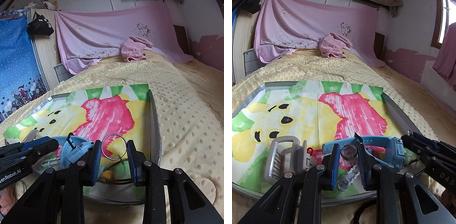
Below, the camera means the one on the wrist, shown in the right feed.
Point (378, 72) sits 94.7 centimeters from the camera.
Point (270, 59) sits 78.4 centimeters from the camera.
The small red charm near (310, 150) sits 13.4 centimeters from the camera.
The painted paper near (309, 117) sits 19.2 centimeters from the camera.
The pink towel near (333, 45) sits 87.9 centimeters from the camera.
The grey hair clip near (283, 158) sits 10.1 centimeters from the camera.
